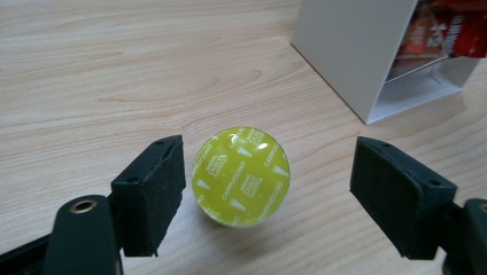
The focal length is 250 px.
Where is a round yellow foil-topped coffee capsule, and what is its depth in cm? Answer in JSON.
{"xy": [240, 175], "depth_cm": 12.3}
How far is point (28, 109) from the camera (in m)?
0.181
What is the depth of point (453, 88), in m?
0.257
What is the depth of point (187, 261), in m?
0.135
